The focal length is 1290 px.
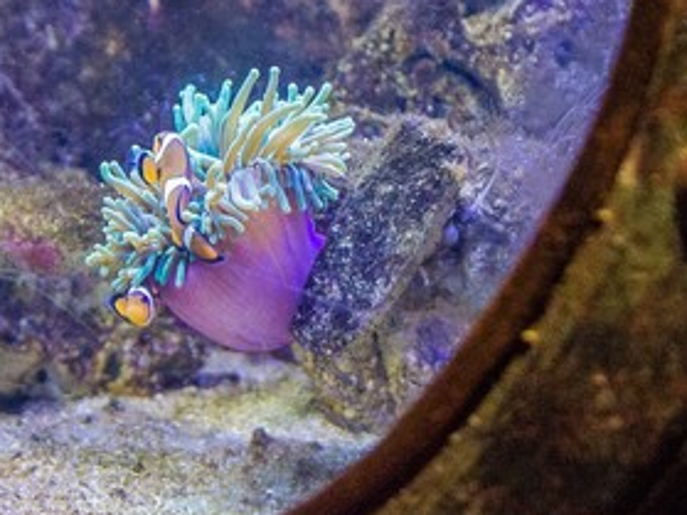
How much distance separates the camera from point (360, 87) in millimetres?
4432

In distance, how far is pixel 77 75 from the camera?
4.86m

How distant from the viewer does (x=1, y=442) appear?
3.62 m

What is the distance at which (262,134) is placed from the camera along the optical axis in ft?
11.3

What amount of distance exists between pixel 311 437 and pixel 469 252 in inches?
29.7

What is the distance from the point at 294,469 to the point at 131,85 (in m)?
2.25

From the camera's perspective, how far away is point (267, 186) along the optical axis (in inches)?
133

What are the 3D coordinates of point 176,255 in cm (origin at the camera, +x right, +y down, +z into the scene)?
(-45, -1, 343)

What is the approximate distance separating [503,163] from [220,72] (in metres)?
2.04

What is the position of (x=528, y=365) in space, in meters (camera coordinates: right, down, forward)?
(0.12, 0.07, 0.86)

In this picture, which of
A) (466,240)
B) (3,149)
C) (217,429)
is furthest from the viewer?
(3,149)

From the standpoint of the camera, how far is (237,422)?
399 centimetres

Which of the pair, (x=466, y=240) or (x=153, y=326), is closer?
(x=466, y=240)

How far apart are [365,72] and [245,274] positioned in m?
1.24

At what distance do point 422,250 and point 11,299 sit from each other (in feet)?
5.30

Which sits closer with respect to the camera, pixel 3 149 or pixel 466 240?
pixel 466 240

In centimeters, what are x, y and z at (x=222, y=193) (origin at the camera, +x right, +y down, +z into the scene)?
(-31, -17, 333)

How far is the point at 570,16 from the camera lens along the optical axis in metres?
4.06

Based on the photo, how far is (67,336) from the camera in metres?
4.18

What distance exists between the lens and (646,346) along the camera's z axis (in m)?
0.82

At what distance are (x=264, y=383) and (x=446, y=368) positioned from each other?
11.7 feet

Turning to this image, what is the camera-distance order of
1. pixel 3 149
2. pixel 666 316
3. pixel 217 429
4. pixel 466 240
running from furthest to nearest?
pixel 3 149, pixel 217 429, pixel 466 240, pixel 666 316

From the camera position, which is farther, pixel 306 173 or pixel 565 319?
pixel 306 173
